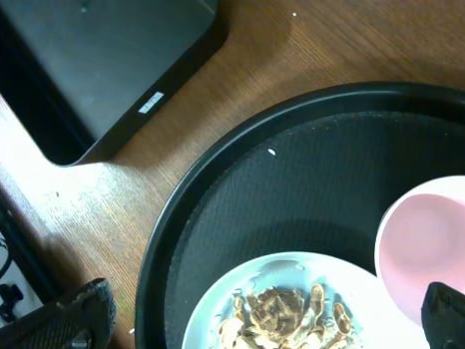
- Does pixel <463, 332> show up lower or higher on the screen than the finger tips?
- In the photo, pixel <463, 332> appears lower than the finger tips.
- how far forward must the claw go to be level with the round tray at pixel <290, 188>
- Still 6.1 in.
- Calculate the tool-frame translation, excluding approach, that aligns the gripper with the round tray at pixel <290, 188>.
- Move 0.7 in to the right and 1.6 in down.
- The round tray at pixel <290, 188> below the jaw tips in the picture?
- No.
